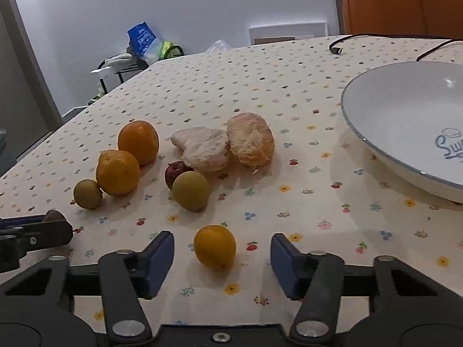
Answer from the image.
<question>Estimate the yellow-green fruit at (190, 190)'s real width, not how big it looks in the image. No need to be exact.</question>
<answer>3 centimeters</answer>
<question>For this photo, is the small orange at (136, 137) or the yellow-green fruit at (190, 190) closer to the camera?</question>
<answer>the yellow-green fruit</answer>
